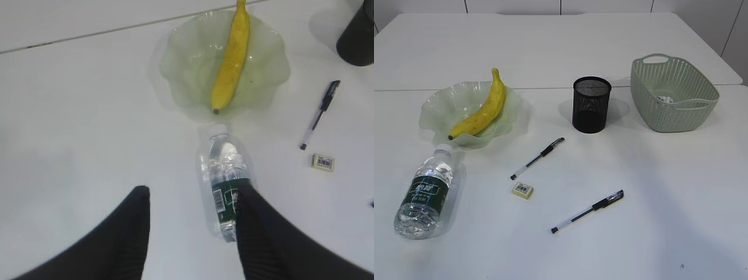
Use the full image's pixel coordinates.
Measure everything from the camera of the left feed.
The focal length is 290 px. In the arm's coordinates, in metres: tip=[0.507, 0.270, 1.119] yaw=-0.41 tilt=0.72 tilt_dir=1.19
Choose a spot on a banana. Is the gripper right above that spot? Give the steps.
Banana: at (229, 58)
Where the gripper would land: (194, 227)
Error right in the image ≈ 0.062 m
Error up in the image ≈ 0.284 m
Image right, in the arm's axes = (cos(yaw), sin(yaw)) = (cos(-0.41), sin(-0.41)) = (0.917, -0.399)
Image up, in the arm's axes = (-sin(yaw), cos(yaw)) = (0.399, 0.917)
Move = error right * image right + error up * image up = 0.062 * (0.917, -0.399) + 0.284 * (0.399, 0.917) = (0.170, 0.236) m
Target = tip + move = (0.507, 0.270) + (0.170, 0.236) = (0.677, 0.506) m
Length of the move = sqrt(0.170^2 + 0.236^2) = 0.291 m
Lined up (within 0.02 m)? 0.291 >= 0.02, so no
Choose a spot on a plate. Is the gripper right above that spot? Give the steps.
Plate: at (175, 64)
Where the gripper would land: (194, 227)
Error right in the image ≈ -0.036 m
Error up in the image ≈ 0.280 m
Image right, in the arm's axes = (cos(yaw), sin(yaw)) = (cos(-0.41), sin(-0.41)) = (0.917, -0.399)
Image up, in the arm's axes = (-sin(yaw), cos(yaw)) = (0.399, 0.917)
Move = error right * image right + error up * image up = -0.036 * (0.917, -0.399) + 0.280 * (0.399, 0.917) = (0.079, 0.271) m
Target = tip + move = (0.507, 0.270) + (0.079, 0.271) = (0.586, 0.541) m
Length of the move = sqrt(0.079^2 + 0.271^2) = 0.282 m
Lined up (within 0.02 m)? 0.282 >= 0.02, so no
